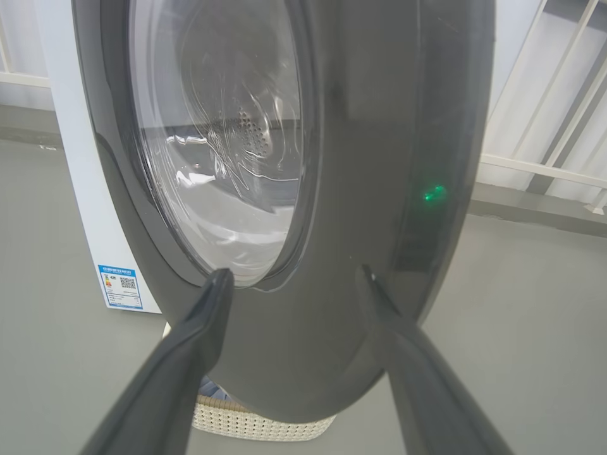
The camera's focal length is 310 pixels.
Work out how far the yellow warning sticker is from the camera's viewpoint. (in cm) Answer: I can't tell, because I don't see any yellow warning sticker.
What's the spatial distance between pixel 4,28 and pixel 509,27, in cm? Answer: 135 centimeters
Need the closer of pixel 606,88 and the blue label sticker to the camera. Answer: The blue label sticker
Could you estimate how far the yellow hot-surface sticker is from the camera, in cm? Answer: I can't answer that: there isn't a yellow hot-surface sticker in the photo.
